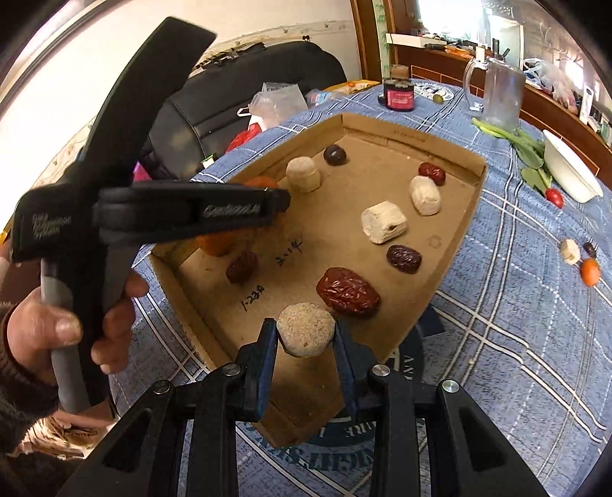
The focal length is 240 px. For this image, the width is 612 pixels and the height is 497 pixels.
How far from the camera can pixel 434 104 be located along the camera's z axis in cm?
34.5

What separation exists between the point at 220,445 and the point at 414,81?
0.725 meters

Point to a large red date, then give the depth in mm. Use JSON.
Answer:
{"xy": [347, 293], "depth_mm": 148}

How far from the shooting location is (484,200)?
0.194 m

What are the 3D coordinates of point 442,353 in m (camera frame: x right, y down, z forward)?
(0.096, 0.062, 0.132)

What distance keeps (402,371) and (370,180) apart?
18.9 centimetres

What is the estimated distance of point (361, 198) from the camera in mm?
220

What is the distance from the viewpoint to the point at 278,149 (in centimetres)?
24.5

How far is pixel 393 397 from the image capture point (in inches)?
2.42

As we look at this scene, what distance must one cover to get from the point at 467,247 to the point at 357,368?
0.164 m

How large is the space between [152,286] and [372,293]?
0.212 m

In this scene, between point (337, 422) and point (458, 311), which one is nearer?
point (337, 422)

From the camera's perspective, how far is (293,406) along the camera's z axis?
0.436ft

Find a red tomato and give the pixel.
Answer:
(555, 196)

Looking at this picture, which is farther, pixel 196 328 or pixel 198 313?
pixel 198 313

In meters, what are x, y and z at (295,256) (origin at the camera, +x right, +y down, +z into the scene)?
(-0.006, -0.006, 0.195)

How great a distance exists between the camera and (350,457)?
108mm

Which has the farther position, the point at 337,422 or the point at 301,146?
the point at 301,146

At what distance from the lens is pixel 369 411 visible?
0.064m
